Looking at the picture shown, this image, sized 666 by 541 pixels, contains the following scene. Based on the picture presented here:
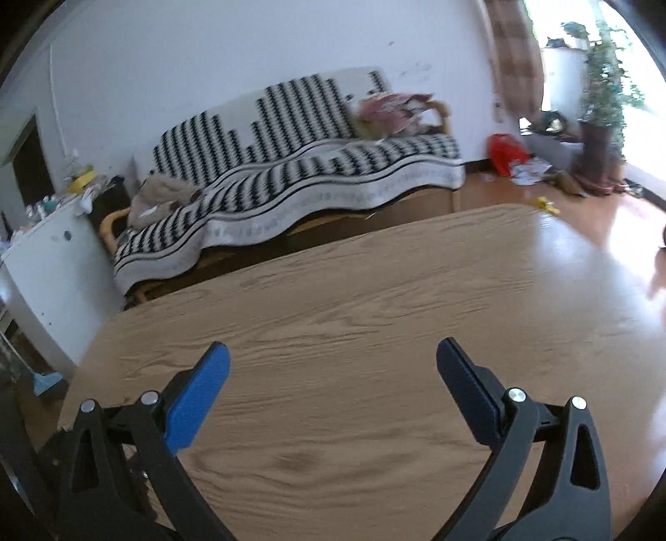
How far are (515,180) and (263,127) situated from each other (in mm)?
1901

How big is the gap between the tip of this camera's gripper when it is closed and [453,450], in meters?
0.165

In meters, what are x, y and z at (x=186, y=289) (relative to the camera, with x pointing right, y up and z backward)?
(-0.323, -0.036, -0.492)

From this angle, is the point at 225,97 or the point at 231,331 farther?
the point at 225,97

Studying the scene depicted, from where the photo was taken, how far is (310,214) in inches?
36.45

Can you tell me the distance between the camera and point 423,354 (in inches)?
10.27

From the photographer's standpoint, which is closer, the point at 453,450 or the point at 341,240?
the point at 453,450

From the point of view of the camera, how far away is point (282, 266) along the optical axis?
470mm

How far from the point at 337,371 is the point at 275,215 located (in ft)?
2.389

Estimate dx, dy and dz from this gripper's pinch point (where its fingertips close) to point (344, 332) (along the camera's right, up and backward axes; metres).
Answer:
(0.012, -0.037, -0.185)

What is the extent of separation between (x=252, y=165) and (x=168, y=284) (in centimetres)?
73.6

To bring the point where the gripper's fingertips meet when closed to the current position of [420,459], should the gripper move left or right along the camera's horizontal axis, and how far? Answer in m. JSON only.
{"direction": "right", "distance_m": 0.075}

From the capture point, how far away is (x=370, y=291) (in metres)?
0.363

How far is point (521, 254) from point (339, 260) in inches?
12.42

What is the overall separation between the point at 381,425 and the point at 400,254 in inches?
10.91

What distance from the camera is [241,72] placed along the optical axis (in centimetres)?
110.0

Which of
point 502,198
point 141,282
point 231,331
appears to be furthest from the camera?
point 502,198

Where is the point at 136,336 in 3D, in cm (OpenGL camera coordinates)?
(-41.4, -13.2, -40.5)

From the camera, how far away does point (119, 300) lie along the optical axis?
103.5 centimetres

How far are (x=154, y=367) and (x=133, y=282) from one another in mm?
831

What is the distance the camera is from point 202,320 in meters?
0.398

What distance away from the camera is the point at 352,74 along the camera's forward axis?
1.161 metres

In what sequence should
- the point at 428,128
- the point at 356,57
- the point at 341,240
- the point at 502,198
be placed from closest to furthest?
the point at 341,240 → the point at 428,128 → the point at 356,57 → the point at 502,198

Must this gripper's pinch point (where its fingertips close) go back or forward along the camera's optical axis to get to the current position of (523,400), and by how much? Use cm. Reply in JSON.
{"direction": "back", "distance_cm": 7.1}

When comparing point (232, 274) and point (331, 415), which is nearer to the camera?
point (331, 415)

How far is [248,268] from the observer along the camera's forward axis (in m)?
0.494

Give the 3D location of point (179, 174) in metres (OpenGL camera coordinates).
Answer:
(-0.884, 0.561, -1.187)
